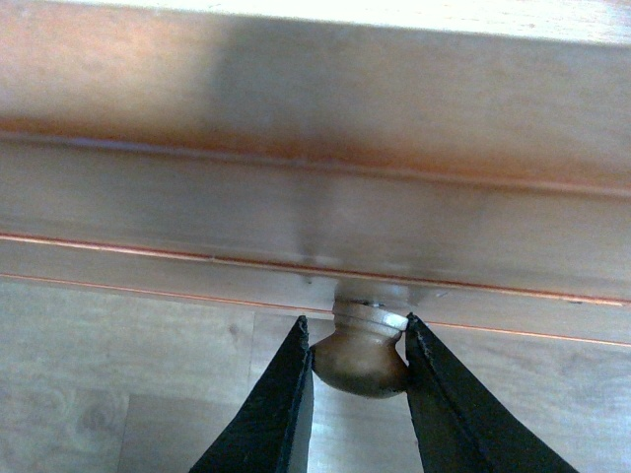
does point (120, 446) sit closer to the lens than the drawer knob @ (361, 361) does no
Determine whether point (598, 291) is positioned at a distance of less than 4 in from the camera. yes
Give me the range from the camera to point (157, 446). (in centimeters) 38.4 cm
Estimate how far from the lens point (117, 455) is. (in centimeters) 38.3 cm
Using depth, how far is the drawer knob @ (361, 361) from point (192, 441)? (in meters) 0.369 m
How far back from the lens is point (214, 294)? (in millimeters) 116 mm
